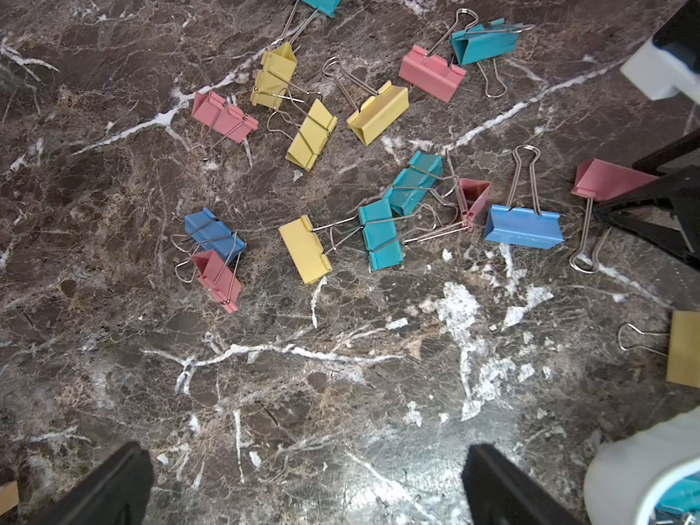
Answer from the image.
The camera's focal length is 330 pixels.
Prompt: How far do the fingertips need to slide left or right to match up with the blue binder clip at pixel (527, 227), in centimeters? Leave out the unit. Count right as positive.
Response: +17.1

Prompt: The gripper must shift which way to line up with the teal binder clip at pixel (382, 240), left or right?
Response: right

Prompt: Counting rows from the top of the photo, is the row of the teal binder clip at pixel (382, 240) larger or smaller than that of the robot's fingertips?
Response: Smaller.

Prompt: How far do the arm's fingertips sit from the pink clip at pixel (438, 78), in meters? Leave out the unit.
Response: 0.298

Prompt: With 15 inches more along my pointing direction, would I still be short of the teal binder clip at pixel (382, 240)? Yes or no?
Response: No.

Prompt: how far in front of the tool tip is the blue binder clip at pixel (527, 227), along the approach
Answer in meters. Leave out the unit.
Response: 0.182

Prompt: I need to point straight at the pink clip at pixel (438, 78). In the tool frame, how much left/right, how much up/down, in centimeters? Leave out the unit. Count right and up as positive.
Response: +11.2, +9.7

